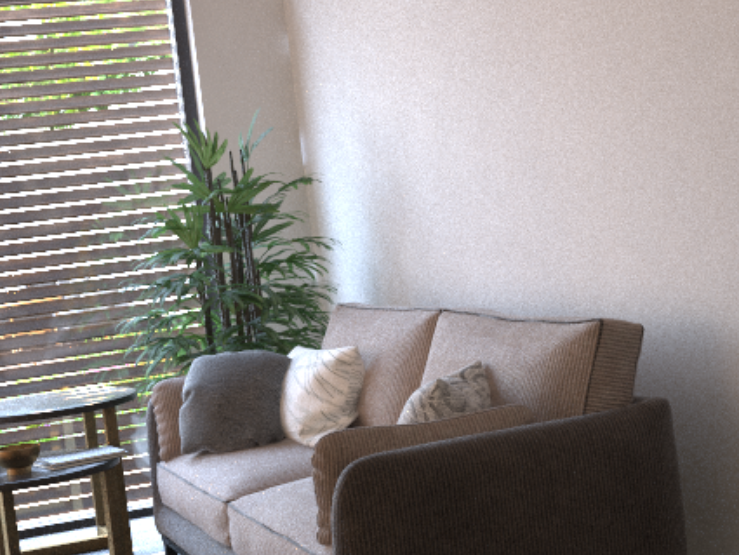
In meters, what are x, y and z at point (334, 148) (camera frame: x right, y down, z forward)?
(-0.15, -0.55, 6.61)

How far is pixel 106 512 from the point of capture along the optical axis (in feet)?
18.9

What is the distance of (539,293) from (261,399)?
1050 millimetres

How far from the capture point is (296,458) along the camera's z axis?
4957 mm

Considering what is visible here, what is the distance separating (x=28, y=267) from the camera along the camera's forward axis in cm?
680

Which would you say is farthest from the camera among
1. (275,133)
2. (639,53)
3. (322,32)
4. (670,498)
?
(275,133)

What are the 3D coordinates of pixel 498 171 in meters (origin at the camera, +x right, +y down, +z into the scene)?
(0.42, -0.35, 5.09)

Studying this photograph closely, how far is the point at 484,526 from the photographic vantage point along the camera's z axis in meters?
3.67

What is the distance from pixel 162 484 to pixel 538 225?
1.66 meters

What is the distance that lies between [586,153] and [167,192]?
9.67ft

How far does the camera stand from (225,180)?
6509 mm

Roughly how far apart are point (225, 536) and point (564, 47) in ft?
5.86

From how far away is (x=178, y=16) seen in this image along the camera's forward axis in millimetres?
6948

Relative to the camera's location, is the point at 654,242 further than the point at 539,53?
No

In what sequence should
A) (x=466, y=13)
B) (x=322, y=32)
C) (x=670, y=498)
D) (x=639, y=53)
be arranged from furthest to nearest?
(x=322, y=32)
(x=466, y=13)
(x=639, y=53)
(x=670, y=498)

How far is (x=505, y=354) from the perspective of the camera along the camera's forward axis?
4.21 meters

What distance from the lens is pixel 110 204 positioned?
6.92 metres

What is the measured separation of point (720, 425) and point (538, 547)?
65 centimetres

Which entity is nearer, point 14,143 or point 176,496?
point 176,496

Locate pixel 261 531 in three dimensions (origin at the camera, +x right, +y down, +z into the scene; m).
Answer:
(-0.30, 0.70, 4.26)

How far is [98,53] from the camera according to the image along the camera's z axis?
272 inches

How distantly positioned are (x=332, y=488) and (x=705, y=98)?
1.35m

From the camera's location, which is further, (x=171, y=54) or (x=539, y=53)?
(x=171, y=54)
